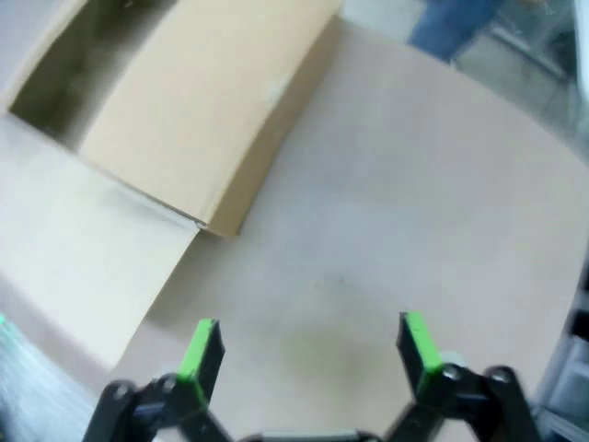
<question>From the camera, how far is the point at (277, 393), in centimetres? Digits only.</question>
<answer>34.2</answer>
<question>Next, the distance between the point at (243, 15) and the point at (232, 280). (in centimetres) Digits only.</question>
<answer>27.1</answer>
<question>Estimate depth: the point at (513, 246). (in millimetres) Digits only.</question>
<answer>338</answer>
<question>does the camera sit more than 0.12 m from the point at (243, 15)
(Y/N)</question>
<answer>Y</answer>
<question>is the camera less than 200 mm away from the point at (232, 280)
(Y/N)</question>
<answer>N</answer>
